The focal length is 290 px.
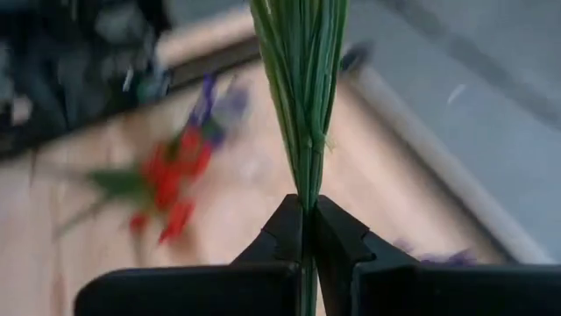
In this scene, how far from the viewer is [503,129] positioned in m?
1.47

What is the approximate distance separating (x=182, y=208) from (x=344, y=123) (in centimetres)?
28.5

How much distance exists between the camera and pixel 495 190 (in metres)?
1.30

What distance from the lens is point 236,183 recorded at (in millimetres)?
429

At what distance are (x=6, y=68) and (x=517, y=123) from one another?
6.303ft

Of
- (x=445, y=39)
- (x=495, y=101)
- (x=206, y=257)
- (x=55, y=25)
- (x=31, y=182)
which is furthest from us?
(x=445, y=39)

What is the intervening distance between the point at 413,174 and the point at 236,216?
0.865 feet

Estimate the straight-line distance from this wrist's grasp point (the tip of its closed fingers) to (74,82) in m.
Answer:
0.29

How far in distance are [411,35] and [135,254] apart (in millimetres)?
2112

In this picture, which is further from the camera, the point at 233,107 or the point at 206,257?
the point at 233,107

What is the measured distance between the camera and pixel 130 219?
1.333 feet

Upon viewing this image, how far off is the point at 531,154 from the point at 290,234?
1779 millimetres

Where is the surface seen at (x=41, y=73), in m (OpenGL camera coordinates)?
(-0.229, 0.080, -0.264)

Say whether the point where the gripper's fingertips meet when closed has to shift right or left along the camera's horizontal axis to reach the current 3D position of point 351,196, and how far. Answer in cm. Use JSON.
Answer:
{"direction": "right", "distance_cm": 8.3}

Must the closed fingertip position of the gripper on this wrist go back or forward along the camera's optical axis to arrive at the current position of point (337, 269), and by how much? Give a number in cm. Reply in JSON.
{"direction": "back", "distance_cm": 3.8}

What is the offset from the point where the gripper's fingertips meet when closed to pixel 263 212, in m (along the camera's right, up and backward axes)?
(-0.041, -0.057, -0.291)

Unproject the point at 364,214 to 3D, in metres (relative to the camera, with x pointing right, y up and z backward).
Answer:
(0.108, -0.076, -0.389)

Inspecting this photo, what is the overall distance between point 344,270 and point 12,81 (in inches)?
13.19

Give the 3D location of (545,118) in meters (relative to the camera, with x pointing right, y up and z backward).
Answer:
(1.374, 0.216, -1.486)

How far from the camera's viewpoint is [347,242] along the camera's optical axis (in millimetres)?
68

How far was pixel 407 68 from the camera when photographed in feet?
5.77

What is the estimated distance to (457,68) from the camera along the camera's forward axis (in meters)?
1.73

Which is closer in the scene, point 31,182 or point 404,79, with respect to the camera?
point 31,182

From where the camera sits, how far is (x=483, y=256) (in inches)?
13.75

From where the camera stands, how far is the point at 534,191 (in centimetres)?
127.8

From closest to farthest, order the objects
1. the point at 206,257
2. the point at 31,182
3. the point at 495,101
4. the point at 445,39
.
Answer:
the point at 206,257 → the point at 31,182 → the point at 495,101 → the point at 445,39

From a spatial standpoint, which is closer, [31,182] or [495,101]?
[31,182]
